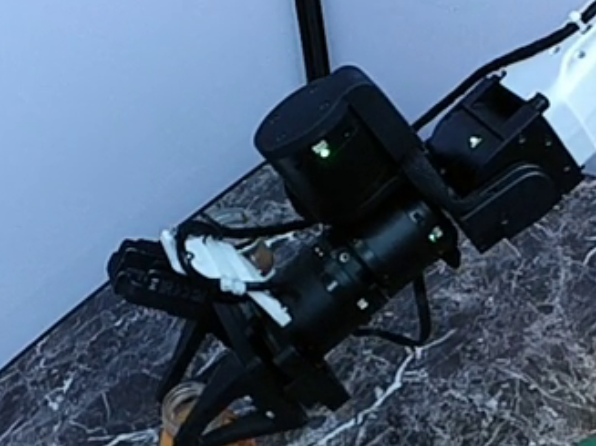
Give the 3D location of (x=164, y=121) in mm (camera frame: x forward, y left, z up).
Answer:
(792, 172, 133)

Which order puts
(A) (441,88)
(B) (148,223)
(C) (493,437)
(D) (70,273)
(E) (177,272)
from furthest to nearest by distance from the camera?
(A) (441,88), (B) (148,223), (D) (70,273), (C) (493,437), (E) (177,272)

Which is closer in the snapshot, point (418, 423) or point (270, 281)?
point (270, 281)

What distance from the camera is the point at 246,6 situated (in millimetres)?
875

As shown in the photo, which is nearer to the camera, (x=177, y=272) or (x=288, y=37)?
(x=177, y=272)

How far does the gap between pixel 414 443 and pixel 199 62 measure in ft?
1.893

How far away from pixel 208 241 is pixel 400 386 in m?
0.253

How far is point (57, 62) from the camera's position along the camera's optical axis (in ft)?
2.112

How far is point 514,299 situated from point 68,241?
0.497 metres

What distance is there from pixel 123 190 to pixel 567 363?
0.544m

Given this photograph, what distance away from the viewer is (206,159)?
0.868m

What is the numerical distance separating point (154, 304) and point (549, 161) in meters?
0.222

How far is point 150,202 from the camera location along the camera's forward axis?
79.5 centimetres

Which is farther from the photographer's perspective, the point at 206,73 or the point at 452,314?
the point at 206,73

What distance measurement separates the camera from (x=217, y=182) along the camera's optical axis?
89.7 centimetres

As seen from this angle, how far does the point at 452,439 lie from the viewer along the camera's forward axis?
1.496 ft

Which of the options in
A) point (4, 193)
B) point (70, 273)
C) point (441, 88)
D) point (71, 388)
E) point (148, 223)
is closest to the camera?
point (71, 388)

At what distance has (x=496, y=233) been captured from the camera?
32.5cm

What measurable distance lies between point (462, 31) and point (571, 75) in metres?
0.591

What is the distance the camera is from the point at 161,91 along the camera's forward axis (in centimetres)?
77.8

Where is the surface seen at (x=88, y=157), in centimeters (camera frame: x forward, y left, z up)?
(70.2, 24.4, 7.9)

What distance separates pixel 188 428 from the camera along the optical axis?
33.9 centimetres

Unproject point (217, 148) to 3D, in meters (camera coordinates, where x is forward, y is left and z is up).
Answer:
(0.880, 0.113, 0.106)
